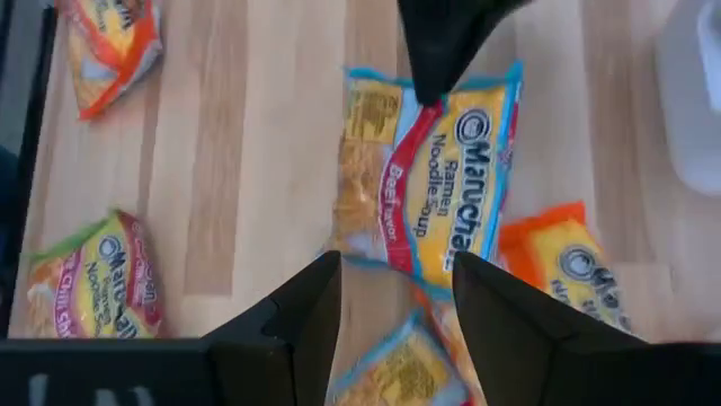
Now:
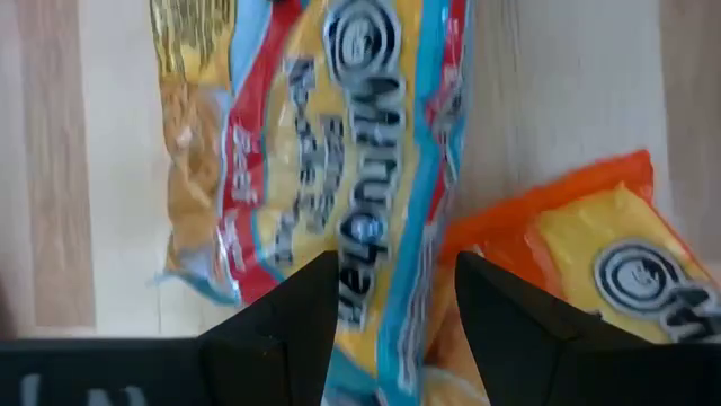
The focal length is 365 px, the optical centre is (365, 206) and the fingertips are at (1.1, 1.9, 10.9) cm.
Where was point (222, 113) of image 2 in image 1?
[385, 158]
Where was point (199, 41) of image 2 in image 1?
[377, 122]
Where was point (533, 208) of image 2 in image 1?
[526, 229]
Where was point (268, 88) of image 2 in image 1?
[418, 147]
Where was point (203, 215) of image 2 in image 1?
[362, 212]
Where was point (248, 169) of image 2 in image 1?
[395, 187]
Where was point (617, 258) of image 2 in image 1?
[569, 255]
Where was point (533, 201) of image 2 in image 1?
[526, 225]
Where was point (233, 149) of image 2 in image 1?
[388, 176]
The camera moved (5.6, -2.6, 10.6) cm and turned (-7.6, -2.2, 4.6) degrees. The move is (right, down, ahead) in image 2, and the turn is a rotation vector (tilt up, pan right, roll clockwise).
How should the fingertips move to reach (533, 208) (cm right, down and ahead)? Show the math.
Match in image 1: (526, 229)
Lens distortion: small
Corrected for the turn = (526, 229) rotated by (7.6, 2.2, -4.6) degrees = (543, 167)
Shift in y = 167 − 208 = -41 px
Pixels from centre = 167 − 206 = -39 px
Depth = (focal length × move down − pixels from centre × move ahead) / shift = (365 × (-2.6) − (-39) × 10.6) / (-41) = (-949 − (-413.4)) / (-41) = -535.6 / (-41) = 13.1 cm
Right of the camera = (x − centre x) × depth / focal length = (533 − 365) × 13.1 / 365 = 6.0 cm
Down from the camera = (y − centre y) × depth / focal length = (208 − 206) × 13.1 / 365 = 0.1 cm
Offset = (right, down, depth) − fingertips = (6.0, 0.1, 13.1) − (1.1, 1.9, 10.9) = (4.9, -1.8, 2.2) cm
Would the fingertips close on that exact spot? no
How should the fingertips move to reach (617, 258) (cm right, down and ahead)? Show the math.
Match in image 1: (569, 255)
Lens distortion: small
Corrected for the turn = (569, 255) rotated by (7.6, 2.2, -4.6) degrees = (588, 190)
Shift in y = 190 − 258 = -68 px
Pixels from centre = 190 − 206 = -16 px
Depth = (focal length × move down − pixels from centre × move ahead) / shift = (365 × (-2.6) − (-16) × 10.6) / (-68) = (-949 − (-169.6)) / (-68) = -779.4 / (-68) = 11.5 cm
Right of the camera ≈ 8.1 cm
Down from the camera ≈ 1.7 cm
Offset = (right, down, depth) − fingertips = (8.1, 1.7, 11.5) − (1.1, 1.9, 10.9) = (7.0, -0.2, 0.6) cm
Would the fingertips close on that exact spot? no
